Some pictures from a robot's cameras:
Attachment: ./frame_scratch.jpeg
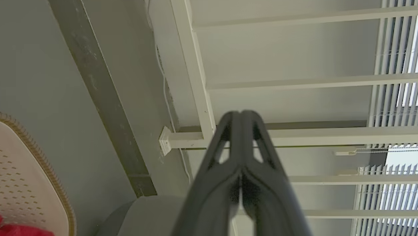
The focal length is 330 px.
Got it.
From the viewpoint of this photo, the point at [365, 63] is 1046 millimetres away.
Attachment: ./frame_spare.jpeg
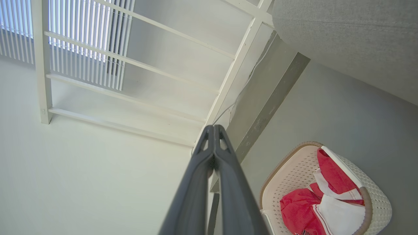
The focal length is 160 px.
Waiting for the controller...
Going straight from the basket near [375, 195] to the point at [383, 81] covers 212 millimetres.
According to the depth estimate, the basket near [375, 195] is 273 millimetres from the camera.
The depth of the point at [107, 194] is 840 millimetres.
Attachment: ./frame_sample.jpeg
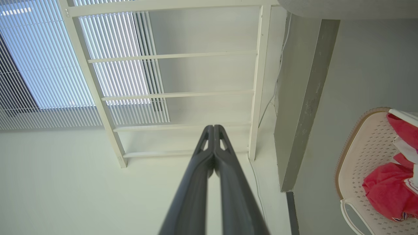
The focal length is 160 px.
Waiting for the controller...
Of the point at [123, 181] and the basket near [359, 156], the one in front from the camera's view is the basket near [359, 156].
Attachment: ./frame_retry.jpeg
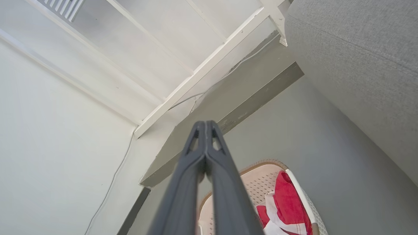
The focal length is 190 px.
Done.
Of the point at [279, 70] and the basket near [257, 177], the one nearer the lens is the basket near [257, 177].
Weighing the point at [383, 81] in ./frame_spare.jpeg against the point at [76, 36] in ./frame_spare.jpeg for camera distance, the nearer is the point at [383, 81] in ./frame_spare.jpeg.
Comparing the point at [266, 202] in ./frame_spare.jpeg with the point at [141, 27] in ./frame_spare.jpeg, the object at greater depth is the point at [141, 27] in ./frame_spare.jpeg.
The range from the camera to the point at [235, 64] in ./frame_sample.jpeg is 1006 millimetres.
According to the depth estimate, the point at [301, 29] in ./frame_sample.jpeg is 677 millimetres from the camera.
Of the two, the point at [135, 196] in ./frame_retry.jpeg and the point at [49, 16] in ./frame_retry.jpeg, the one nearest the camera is the point at [49, 16] in ./frame_retry.jpeg.
